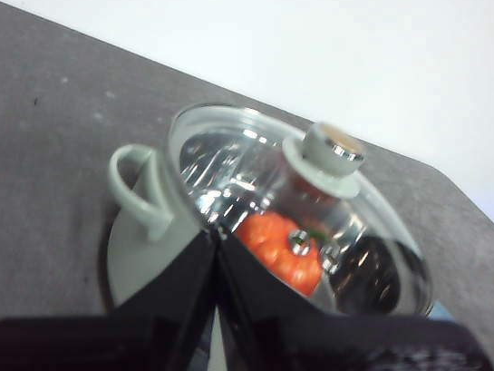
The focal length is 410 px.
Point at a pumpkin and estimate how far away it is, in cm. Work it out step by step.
Position in the image: (264, 232)
Opposite edges: (248, 216), (319, 279)
Span in the image = sqrt((319 - 248)^2 + (279 - 216)^2) = 95 px
Actual span ≈ 7.4 cm
Depth = focal length * actual span / span in the image = 410 * 7.4 / 95 = 31.9 cm
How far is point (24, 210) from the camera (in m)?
0.37
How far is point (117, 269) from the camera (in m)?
0.31
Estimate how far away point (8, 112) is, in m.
0.47
